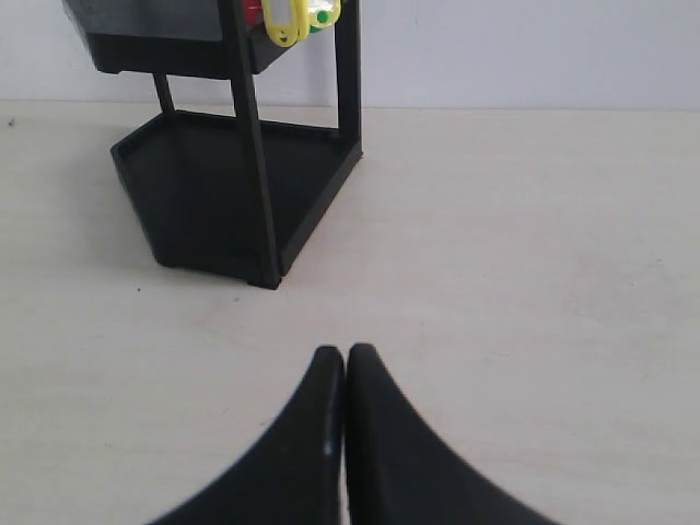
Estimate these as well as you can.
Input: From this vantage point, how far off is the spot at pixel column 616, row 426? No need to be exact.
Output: approximately 304 mm
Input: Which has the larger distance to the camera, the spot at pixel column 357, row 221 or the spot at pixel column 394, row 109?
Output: the spot at pixel column 394, row 109
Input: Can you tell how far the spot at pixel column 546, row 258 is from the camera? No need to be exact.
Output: approximately 425 mm
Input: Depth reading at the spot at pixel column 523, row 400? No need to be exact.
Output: approximately 319 mm
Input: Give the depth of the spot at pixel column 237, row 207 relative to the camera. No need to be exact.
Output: approximately 473 mm
